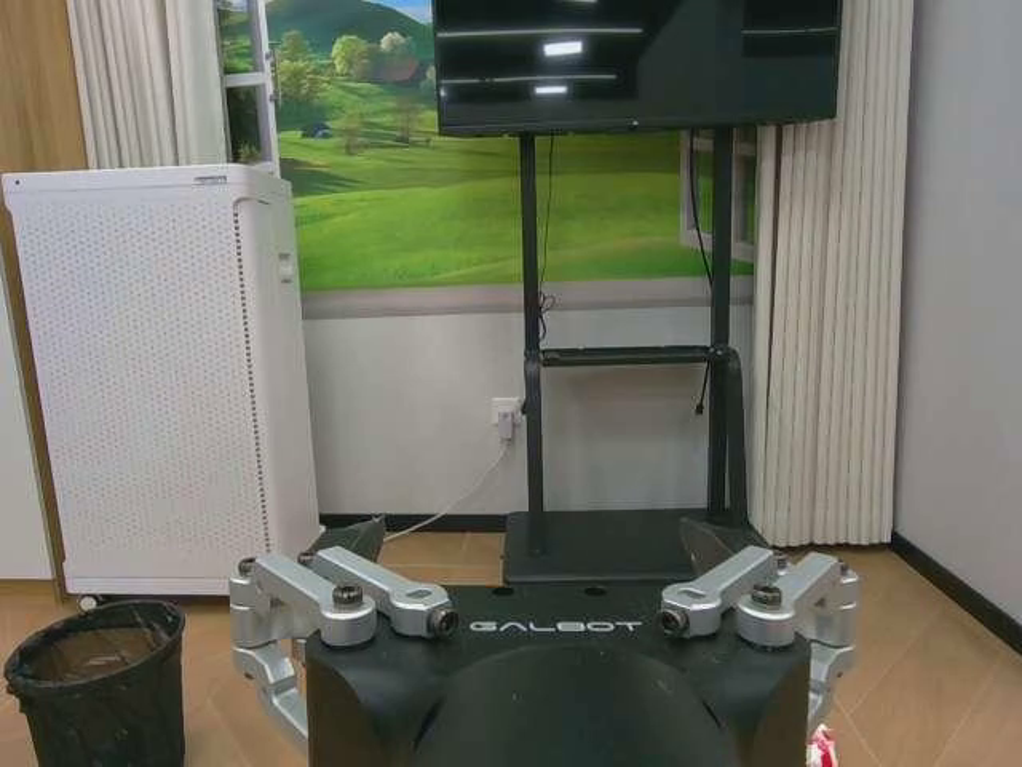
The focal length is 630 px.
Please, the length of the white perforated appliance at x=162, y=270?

100.1 cm

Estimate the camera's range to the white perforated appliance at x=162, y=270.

139.9 cm

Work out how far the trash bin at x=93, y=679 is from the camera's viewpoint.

89.3 cm

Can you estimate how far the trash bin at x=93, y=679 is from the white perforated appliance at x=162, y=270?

86.9 cm

